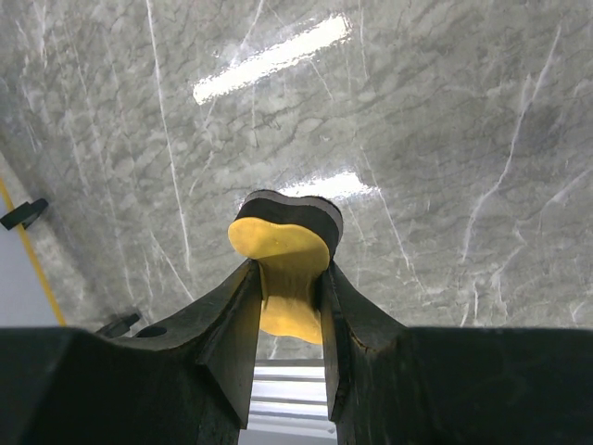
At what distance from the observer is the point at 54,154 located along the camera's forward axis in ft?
1.073

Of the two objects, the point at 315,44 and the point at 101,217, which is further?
the point at 101,217

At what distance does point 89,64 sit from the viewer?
27.0 centimetres

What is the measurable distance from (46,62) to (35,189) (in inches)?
5.37

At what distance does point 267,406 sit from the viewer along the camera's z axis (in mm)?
370

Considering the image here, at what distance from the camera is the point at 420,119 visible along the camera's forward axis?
0.203m

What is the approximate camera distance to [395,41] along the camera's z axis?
19.2 centimetres

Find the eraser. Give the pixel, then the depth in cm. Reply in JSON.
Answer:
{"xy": [283, 246], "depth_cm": 12.2}

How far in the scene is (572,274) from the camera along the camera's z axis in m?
0.209

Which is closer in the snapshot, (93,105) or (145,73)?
(145,73)

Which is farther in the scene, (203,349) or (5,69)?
(5,69)

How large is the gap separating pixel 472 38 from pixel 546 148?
0.225 ft

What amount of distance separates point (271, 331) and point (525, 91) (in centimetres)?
17.0

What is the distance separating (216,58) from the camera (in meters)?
0.232

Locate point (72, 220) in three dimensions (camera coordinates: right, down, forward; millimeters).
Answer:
(-230, -1, 359)

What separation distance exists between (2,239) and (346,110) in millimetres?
340

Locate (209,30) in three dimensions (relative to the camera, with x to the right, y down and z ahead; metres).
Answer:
(-0.059, -0.119, 0.226)

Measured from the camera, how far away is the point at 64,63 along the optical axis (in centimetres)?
27.9
